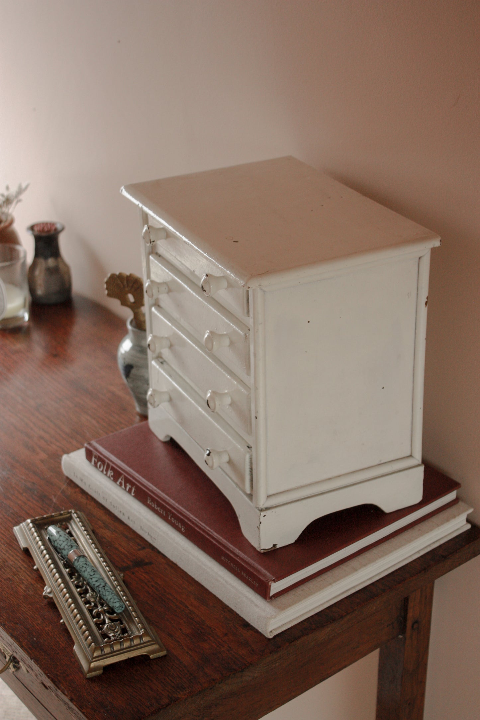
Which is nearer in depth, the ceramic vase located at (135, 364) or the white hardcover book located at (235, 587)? The white hardcover book.
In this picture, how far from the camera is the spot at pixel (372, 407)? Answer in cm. About 98.0 cm.
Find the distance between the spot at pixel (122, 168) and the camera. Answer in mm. About 1412 mm.
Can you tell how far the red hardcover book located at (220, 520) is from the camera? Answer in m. About 1.003 m.
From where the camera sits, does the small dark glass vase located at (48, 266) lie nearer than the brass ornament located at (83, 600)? No.
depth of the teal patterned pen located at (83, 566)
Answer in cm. About 98.5 cm.
